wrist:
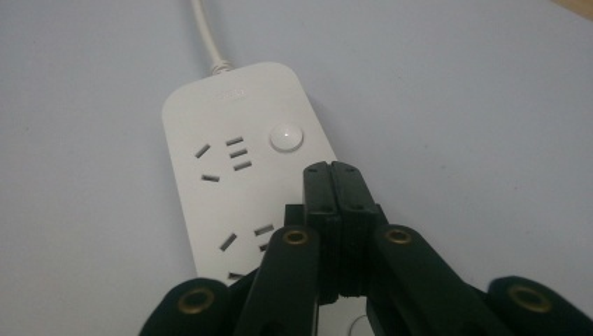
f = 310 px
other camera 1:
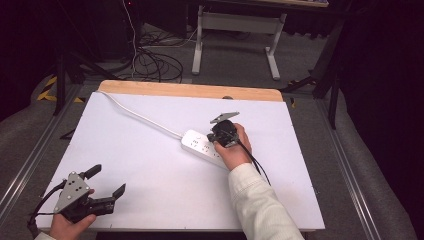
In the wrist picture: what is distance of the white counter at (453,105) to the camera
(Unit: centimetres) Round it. approx. 18cm
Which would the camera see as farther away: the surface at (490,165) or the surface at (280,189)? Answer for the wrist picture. the surface at (490,165)
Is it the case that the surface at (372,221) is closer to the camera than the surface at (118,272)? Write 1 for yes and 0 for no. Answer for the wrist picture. 1
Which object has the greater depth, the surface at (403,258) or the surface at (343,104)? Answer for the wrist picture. the surface at (343,104)
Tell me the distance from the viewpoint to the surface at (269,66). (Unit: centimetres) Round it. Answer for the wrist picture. approx. 15cm
